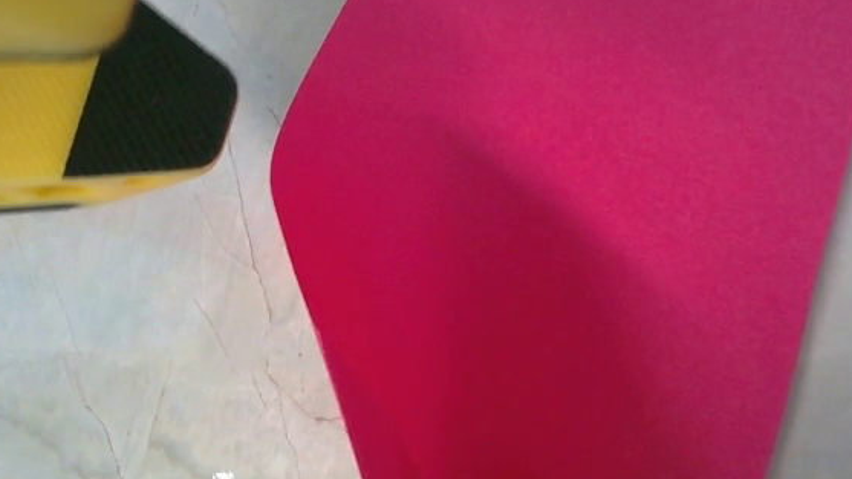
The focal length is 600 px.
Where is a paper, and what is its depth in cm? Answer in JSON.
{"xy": [559, 190], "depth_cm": 9.9}
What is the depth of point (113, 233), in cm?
18.7
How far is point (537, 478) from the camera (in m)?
0.093
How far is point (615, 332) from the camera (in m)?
0.090
